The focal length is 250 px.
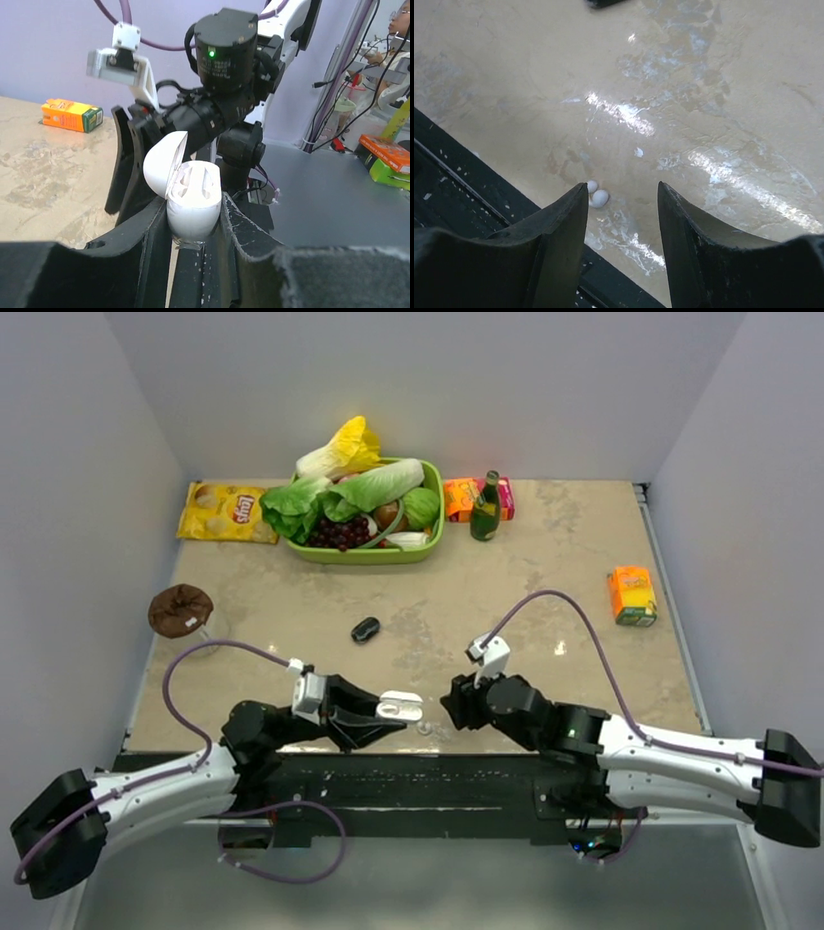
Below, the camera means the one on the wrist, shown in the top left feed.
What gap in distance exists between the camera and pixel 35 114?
2.198ft

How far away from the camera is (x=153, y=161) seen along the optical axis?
0.367 ft

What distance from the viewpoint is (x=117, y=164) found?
0.277 metres

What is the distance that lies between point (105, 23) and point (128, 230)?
0.725 m

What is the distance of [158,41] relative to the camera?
2.216 feet

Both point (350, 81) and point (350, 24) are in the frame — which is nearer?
point (350, 24)

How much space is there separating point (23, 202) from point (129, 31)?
35.4 cm

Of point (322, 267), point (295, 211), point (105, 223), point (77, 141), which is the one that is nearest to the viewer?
point (322, 267)

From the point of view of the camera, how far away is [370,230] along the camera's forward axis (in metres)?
0.494

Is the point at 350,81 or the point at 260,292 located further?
the point at 350,81

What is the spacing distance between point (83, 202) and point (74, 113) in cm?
27.9

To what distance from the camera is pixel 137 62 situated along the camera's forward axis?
8.61 inches

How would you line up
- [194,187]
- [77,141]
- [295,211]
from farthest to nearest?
[77,141] → [295,211] → [194,187]

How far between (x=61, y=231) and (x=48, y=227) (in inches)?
0.79

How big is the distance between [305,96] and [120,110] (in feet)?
1.988

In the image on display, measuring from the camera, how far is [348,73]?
688mm

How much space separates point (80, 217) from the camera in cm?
40.1

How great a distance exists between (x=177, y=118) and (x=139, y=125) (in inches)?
2.03

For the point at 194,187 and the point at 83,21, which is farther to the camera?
the point at 83,21

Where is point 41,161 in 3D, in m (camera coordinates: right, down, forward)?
(-0.329, 0.014, 0.504)

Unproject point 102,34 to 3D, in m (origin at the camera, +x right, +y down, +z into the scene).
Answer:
(-0.276, -0.322, 0.677)

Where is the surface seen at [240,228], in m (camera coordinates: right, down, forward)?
(0.013, 0.027, 0.090)

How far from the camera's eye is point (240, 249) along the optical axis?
6.8cm
